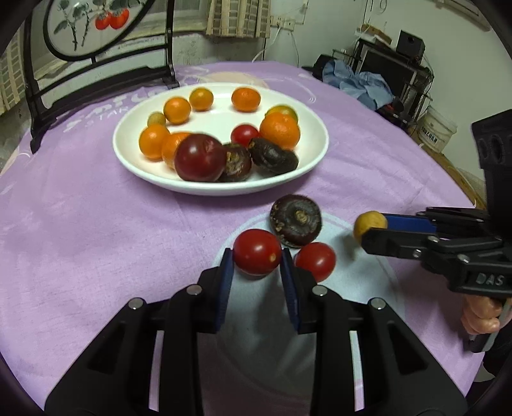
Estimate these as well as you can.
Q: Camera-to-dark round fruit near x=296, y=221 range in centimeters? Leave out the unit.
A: 14.5
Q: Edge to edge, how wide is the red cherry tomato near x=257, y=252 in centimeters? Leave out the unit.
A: 2.9
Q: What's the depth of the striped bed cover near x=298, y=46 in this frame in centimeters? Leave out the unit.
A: No striped bed cover in view.
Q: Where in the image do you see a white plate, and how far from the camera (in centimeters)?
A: x=315, y=160, 16.7 centimetres
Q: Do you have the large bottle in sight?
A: No.
